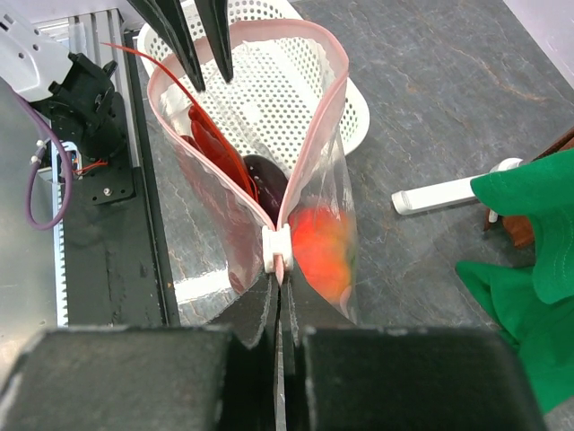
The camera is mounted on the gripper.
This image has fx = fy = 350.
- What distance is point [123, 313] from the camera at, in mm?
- 441 mm
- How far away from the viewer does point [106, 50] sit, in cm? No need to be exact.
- 62 cm
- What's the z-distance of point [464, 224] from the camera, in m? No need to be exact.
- 0.49 m
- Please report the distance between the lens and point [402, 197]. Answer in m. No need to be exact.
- 0.47 m
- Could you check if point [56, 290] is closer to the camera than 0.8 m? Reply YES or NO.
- YES
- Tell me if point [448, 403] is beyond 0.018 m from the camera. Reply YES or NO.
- YES
